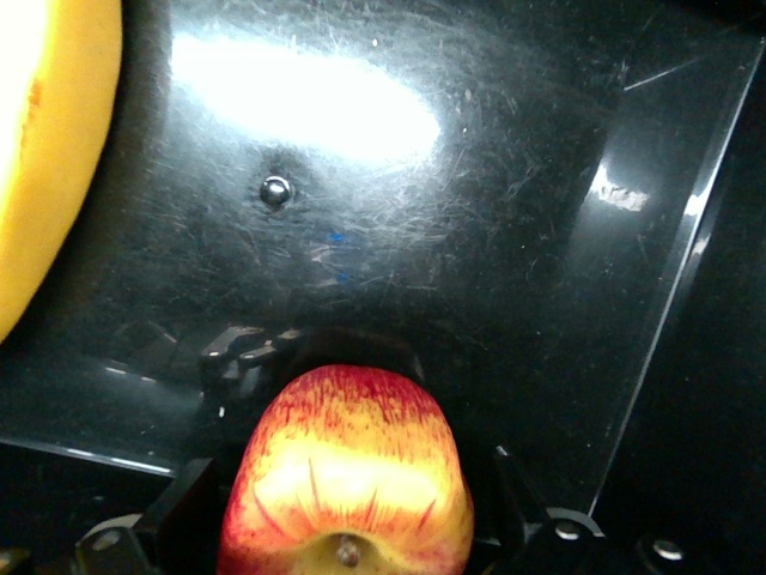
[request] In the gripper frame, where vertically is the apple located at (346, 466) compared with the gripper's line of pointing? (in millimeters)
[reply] 28 mm up.
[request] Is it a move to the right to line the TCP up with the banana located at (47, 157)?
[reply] No.
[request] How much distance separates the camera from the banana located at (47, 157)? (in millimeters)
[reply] 120 mm.
